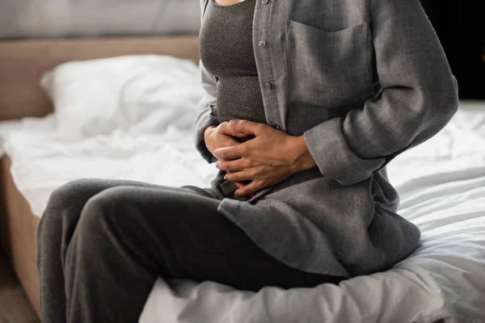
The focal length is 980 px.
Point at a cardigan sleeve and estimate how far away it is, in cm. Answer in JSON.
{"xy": [205, 114], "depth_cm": 184.8}
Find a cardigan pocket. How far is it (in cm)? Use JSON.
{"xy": [328, 65], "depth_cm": 157.7}
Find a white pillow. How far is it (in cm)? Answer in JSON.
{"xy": [123, 95], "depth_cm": 271.7}
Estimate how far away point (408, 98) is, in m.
1.514
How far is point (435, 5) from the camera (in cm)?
340.5
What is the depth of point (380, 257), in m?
1.597
